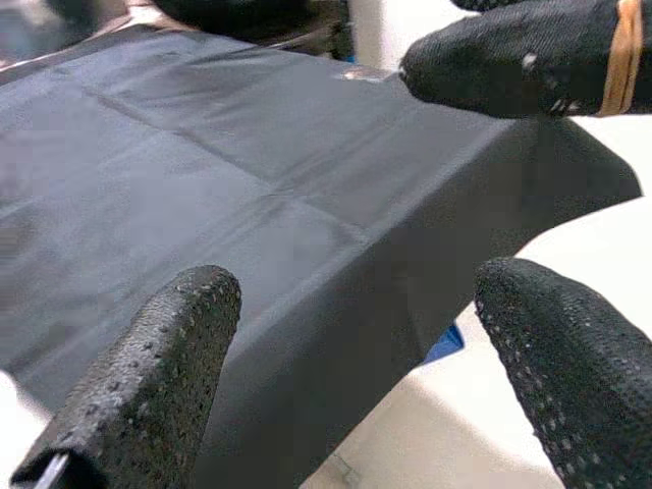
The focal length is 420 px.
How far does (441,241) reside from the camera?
0.269 m

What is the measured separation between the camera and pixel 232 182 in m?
0.304

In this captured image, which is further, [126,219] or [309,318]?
[126,219]

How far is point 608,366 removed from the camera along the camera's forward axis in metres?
0.061

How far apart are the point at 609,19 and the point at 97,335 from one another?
246mm

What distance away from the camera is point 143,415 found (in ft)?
0.190

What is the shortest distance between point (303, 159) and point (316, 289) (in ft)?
0.413

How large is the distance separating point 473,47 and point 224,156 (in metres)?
0.250

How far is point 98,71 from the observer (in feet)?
1.873

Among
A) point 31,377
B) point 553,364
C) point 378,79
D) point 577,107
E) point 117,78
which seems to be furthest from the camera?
point 117,78

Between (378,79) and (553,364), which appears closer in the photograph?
(553,364)

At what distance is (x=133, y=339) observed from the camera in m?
0.066

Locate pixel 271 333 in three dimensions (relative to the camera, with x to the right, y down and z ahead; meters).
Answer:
(-0.028, 0.046, 0.208)

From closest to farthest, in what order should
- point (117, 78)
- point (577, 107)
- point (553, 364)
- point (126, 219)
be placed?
point (553, 364), point (577, 107), point (126, 219), point (117, 78)

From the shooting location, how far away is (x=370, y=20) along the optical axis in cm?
91.8

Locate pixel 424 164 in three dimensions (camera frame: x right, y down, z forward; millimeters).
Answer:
(66, -53, 281)

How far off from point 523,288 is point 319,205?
194 mm

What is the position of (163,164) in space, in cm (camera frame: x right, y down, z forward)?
(-13.6, -6.5, 34.4)

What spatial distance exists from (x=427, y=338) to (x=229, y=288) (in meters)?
0.200

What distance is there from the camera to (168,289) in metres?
0.081

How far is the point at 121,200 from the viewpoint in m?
0.315

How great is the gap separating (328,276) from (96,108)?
0.398 meters

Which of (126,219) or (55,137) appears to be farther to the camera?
(55,137)
